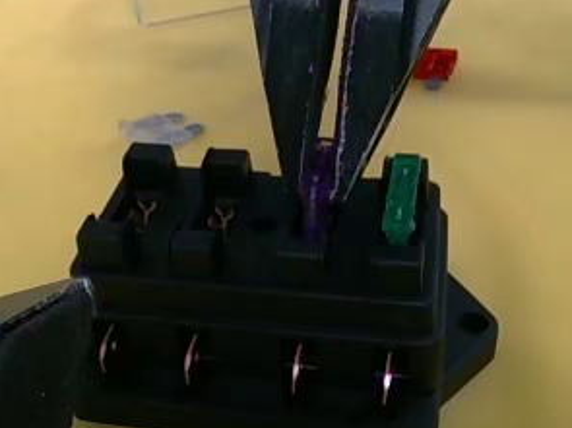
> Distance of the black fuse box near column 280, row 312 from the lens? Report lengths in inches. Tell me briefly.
The black fuse box near column 280, row 312 lies at roughly 4.8 inches from the camera.
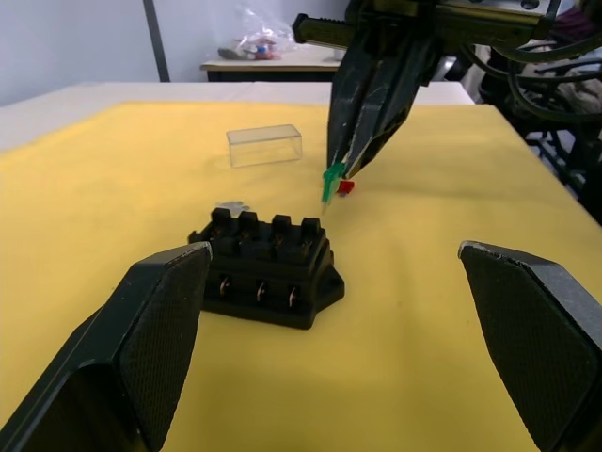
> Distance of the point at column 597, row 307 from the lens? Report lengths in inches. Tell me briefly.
The point at column 597, row 307 lies at roughly 2.5 inches from the camera.
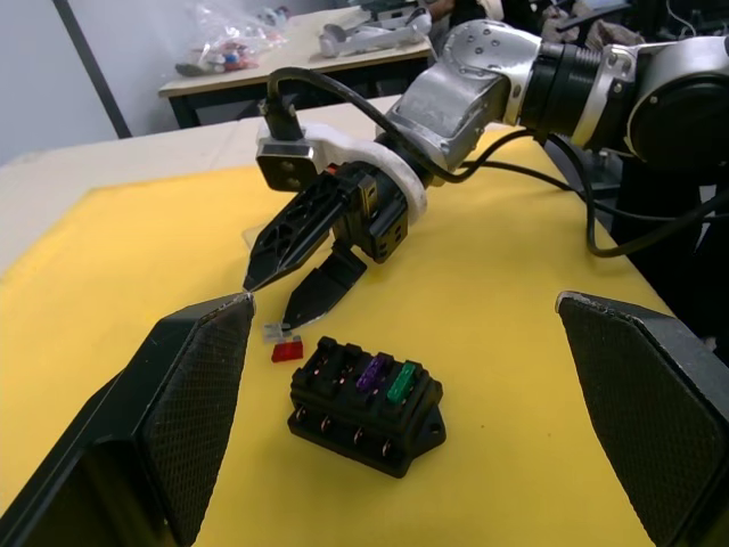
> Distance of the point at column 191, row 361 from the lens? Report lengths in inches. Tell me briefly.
The point at column 191, row 361 lies at roughly 2.8 inches from the camera.
